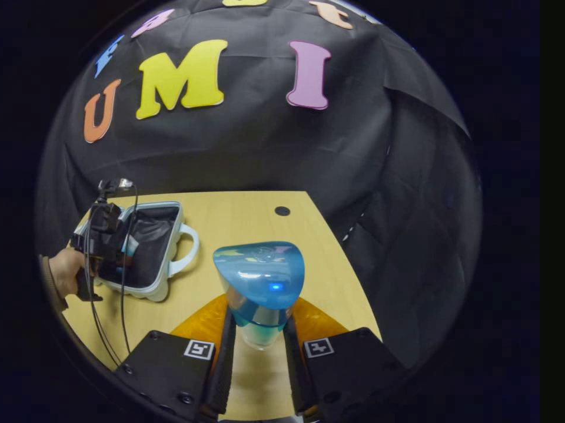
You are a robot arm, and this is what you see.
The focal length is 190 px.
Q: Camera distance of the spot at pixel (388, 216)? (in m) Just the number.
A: 0.886
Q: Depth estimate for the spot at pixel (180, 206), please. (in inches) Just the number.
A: 20.5
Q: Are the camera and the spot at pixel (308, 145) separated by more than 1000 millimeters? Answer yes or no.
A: no
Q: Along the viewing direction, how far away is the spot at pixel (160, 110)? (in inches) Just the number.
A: 20.7
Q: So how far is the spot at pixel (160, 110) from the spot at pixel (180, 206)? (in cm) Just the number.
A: 45.2
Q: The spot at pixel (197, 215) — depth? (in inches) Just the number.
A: 24.5
